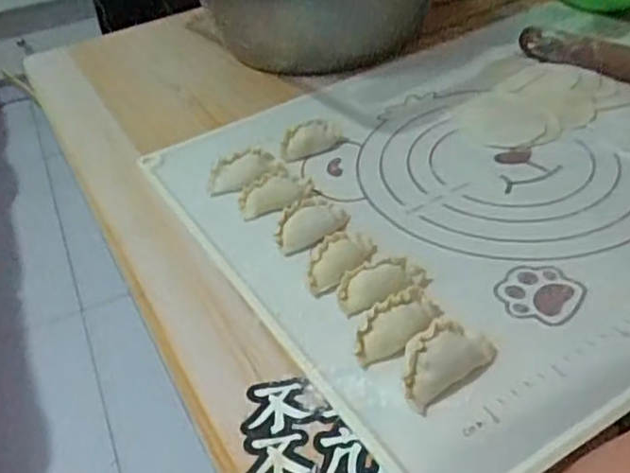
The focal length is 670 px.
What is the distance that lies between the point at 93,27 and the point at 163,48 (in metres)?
1.192

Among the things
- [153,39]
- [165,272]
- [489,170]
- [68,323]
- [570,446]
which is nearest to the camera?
[570,446]

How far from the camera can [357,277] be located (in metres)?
0.413

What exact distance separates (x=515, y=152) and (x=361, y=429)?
0.283 metres

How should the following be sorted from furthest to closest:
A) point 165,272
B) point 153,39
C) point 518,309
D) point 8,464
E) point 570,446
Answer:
point 8,464 > point 153,39 > point 165,272 > point 518,309 > point 570,446

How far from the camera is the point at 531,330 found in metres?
0.393

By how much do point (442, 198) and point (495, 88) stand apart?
177mm

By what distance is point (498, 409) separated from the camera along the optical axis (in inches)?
13.78

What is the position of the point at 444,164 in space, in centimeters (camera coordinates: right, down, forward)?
(10.1, -5.7, 53.2)

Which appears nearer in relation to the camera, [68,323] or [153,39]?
[153,39]

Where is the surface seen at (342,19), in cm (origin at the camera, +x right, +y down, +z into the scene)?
(2.7, -21.7, 67.6)

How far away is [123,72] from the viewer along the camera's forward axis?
790 millimetres

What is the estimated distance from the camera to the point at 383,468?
13.01 inches

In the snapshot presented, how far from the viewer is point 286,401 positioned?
370mm

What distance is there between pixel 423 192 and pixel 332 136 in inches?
4.11

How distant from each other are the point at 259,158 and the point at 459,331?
233mm

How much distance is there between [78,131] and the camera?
612 mm

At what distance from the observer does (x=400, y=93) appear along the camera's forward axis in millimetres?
625

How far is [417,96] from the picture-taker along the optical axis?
0.618m

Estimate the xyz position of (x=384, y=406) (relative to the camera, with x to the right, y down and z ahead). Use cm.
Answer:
(3.7, 8.9, 35.4)

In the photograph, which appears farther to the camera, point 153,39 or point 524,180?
point 153,39

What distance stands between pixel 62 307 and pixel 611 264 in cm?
112.8

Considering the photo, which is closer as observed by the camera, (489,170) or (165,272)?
(165,272)
